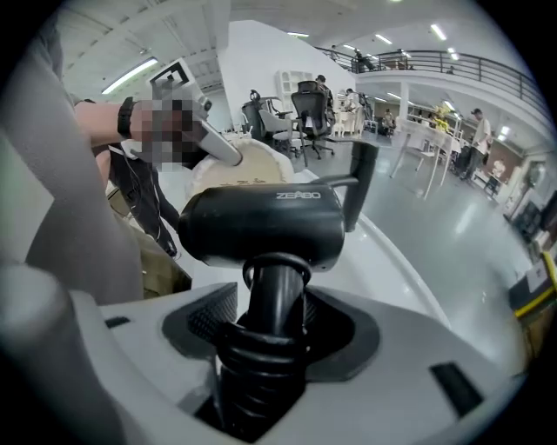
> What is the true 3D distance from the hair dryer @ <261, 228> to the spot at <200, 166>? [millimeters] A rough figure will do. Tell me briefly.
The distance is about 165 mm.
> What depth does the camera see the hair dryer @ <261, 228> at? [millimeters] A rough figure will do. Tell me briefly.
Approximately 90 mm.
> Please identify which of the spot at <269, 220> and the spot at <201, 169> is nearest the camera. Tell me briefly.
That's the spot at <269, 220>.
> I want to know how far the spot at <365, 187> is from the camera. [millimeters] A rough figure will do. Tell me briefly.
Roughly 191 mm.
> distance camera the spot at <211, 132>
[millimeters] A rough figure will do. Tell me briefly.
Roughly 152 mm from the viewpoint.
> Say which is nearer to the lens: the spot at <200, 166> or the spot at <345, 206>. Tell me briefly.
The spot at <200, 166>.
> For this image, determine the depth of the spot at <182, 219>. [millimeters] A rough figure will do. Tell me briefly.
Looks like 96 mm.
